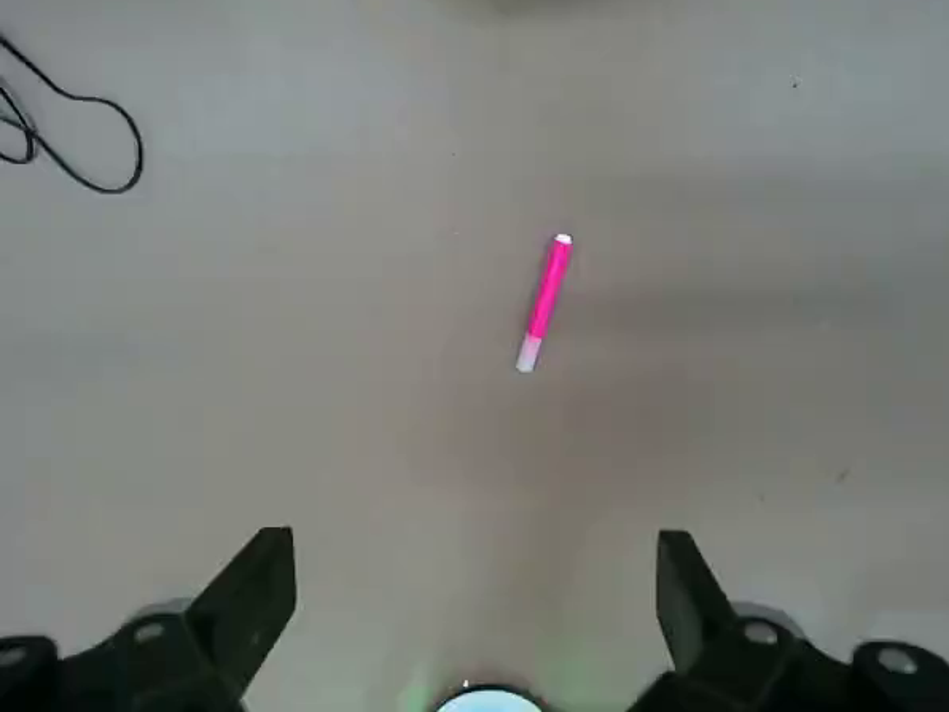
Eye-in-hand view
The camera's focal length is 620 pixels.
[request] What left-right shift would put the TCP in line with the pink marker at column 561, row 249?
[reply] right: 4.5 cm
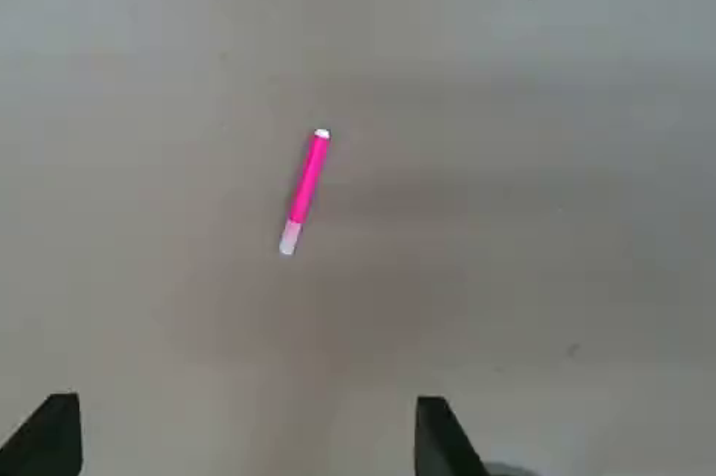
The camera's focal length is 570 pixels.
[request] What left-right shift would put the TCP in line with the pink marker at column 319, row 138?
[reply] right: 3.8 cm
